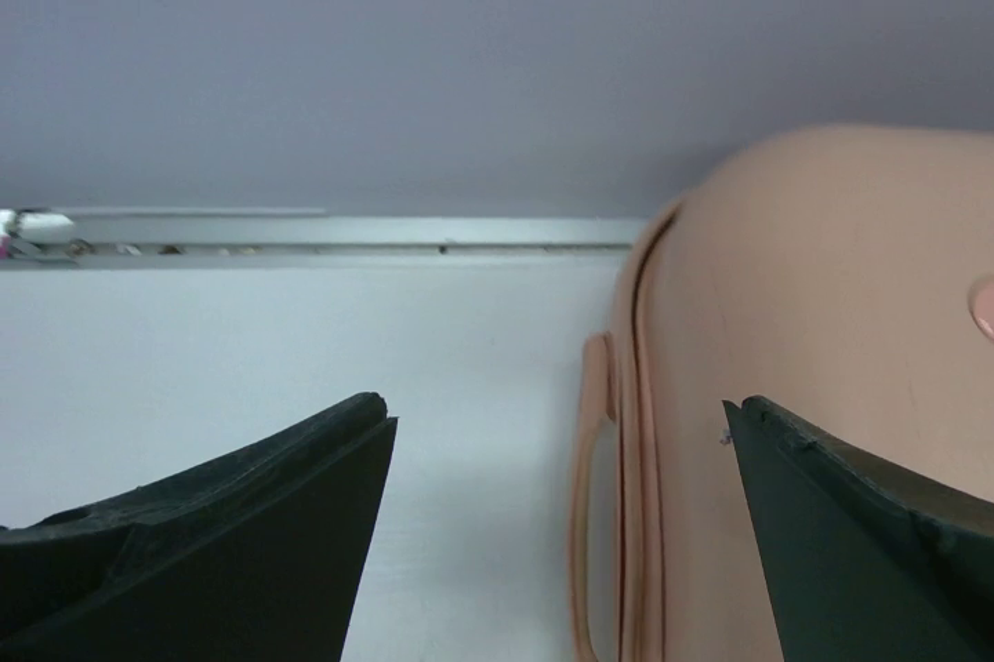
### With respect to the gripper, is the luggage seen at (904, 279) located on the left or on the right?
Right.

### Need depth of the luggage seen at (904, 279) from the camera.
~8.1 inches.

